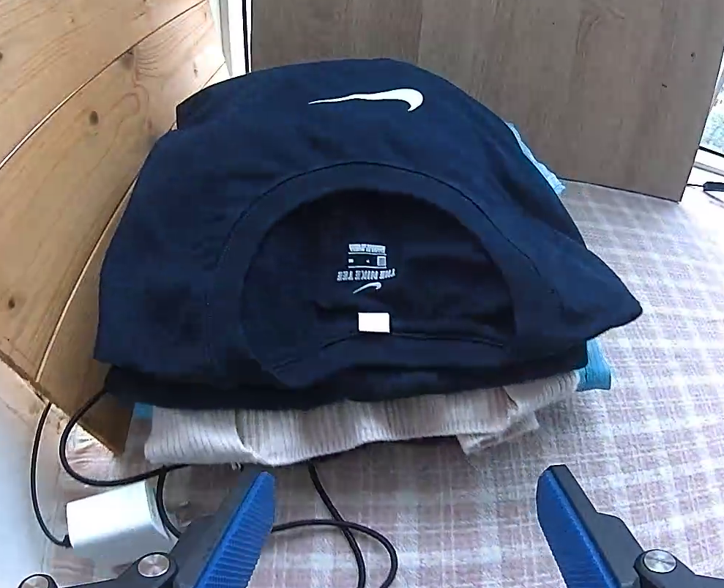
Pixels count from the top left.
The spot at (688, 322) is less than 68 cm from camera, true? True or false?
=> true
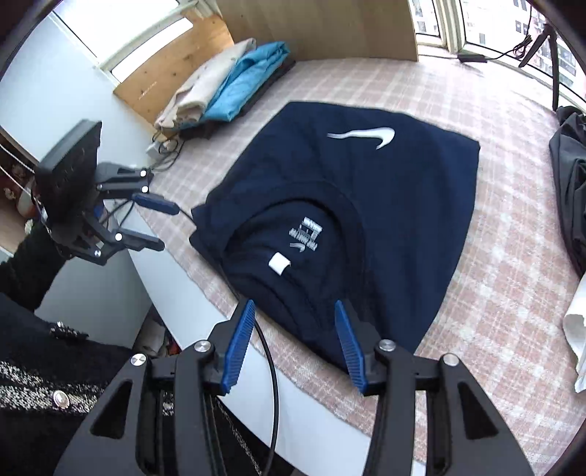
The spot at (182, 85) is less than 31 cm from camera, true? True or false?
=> false
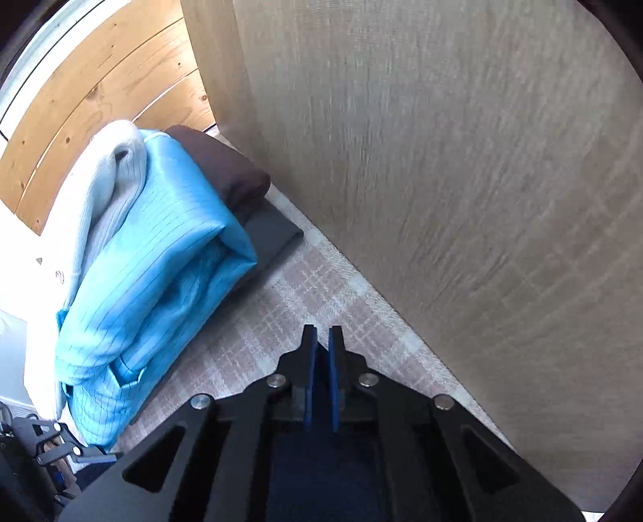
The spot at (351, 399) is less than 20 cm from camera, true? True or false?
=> true
